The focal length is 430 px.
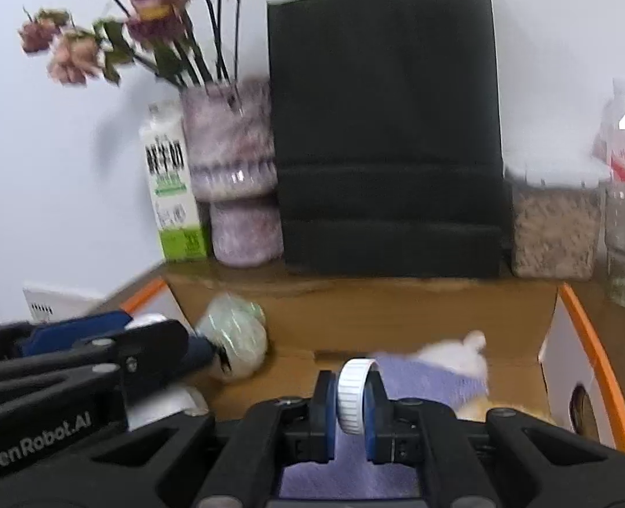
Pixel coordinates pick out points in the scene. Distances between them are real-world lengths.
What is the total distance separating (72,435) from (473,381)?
17.1cm

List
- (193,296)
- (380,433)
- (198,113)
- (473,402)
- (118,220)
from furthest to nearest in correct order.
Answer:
(118,220) > (198,113) > (193,296) > (473,402) > (380,433)

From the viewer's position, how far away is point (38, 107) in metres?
0.796

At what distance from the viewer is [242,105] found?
0.486 metres

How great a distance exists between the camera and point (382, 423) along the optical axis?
9.2 centimetres

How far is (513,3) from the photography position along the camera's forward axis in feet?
1.350

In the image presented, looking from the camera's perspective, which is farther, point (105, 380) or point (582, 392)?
point (582, 392)

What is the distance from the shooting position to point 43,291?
102.9 cm

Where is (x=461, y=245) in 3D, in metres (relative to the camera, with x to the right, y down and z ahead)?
(0.156, -0.010, 0.434)

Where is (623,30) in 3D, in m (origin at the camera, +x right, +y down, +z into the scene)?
(0.361, -0.277, 0.363)

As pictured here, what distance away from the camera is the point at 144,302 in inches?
13.16

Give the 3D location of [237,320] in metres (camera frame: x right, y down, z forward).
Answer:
(-0.056, 0.049, 0.316)

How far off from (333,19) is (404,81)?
10.4 cm

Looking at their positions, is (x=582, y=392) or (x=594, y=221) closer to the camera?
(x=582, y=392)

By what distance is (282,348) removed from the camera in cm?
35.6

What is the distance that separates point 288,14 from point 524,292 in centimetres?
37.5

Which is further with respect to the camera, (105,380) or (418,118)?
(418,118)

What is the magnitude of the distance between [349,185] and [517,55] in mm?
263

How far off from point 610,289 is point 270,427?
0.417 metres

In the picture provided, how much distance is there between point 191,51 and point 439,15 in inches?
11.10

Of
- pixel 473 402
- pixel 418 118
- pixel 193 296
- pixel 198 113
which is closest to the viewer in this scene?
pixel 473 402

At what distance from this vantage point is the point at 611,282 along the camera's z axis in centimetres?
36.4

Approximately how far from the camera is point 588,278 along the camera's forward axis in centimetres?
39.9
